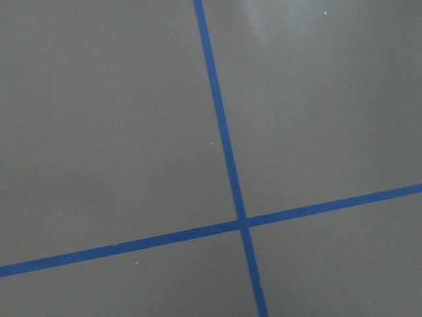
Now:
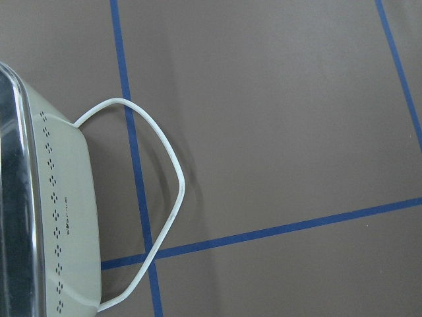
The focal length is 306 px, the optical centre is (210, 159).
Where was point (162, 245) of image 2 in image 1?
out of view
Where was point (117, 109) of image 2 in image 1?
out of view
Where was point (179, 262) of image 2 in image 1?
out of view
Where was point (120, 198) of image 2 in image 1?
out of view
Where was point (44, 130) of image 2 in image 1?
out of view
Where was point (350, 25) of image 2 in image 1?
out of view
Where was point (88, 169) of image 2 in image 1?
out of view
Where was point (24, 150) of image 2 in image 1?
out of view
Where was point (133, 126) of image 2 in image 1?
out of view
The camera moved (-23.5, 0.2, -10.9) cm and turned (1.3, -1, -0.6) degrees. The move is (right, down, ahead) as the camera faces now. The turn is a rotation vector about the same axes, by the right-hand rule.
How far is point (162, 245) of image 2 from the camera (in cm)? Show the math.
Same point in image 1: out of view, so can't triangulate
Depth ≈ 38.8 cm
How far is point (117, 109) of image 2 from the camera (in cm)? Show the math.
Same point in image 1: out of view, so can't triangulate
Depth ≈ 41.4 cm
